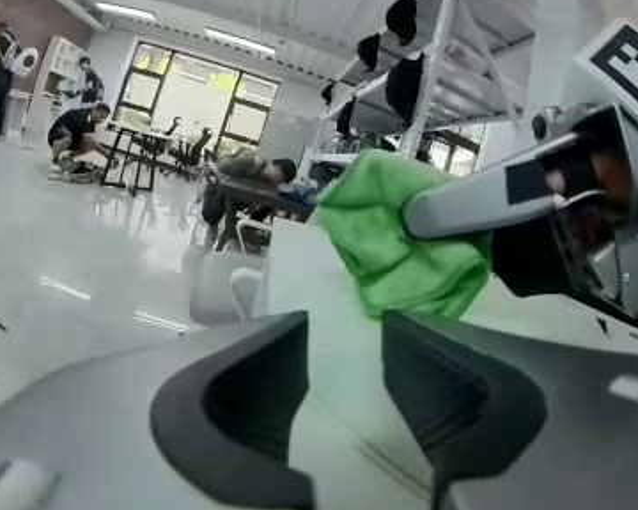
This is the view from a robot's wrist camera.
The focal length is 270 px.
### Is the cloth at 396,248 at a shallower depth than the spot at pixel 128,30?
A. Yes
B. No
A

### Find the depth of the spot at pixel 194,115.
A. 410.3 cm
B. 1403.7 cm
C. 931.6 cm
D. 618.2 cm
A

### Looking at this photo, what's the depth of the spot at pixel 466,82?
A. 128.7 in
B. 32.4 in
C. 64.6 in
B

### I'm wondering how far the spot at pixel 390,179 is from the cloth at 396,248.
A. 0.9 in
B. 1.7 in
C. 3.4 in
B

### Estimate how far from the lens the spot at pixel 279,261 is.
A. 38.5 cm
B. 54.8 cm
A

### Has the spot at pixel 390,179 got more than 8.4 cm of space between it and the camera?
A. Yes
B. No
A

